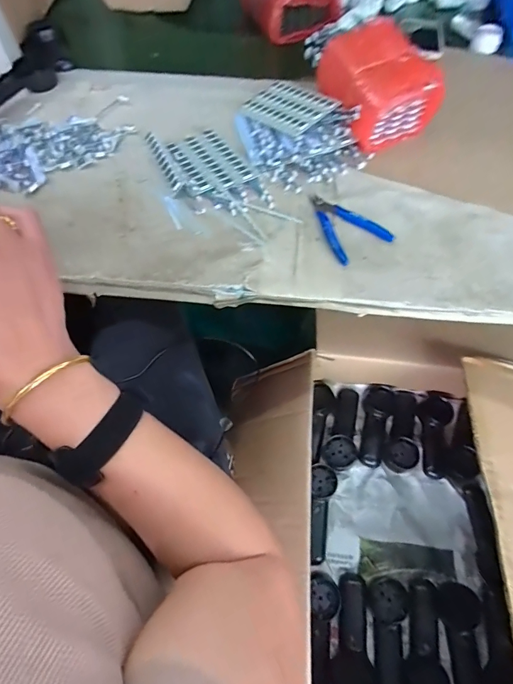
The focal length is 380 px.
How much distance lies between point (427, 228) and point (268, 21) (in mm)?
523

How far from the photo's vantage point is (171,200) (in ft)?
1.70

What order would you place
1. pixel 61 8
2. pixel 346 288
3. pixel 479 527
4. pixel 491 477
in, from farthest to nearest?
pixel 61 8, pixel 479 527, pixel 491 477, pixel 346 288

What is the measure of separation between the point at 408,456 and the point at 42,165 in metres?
0.75

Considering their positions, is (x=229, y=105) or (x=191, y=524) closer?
(x=191, y=524)

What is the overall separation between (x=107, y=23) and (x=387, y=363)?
2.818 feet

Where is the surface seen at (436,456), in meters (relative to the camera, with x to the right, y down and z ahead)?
(0.332, 0.210, 0.703)

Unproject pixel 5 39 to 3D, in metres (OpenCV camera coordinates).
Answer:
(-0.463, -0.560, 0.705)

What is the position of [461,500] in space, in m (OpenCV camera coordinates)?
(0.364, 0.281, 0.678)

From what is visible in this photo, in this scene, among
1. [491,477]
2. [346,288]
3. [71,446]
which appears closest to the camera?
[71,446]

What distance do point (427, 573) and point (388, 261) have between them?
50.4 centimetres

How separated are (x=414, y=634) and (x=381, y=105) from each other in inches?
29.54

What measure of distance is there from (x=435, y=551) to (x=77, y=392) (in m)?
0.64

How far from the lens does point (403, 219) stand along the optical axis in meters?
0.50

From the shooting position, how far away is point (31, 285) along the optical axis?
0.791 feet

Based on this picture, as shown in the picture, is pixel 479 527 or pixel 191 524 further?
pixel 479 527

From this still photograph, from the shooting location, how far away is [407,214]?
0.51 meters

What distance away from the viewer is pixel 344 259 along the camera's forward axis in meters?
0.47

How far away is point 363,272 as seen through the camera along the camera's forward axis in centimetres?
46.7

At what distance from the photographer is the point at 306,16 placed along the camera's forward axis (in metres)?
0.72

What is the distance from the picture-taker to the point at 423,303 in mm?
449

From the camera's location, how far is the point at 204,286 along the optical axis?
453 mm

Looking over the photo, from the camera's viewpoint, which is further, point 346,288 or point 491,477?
point 491,477
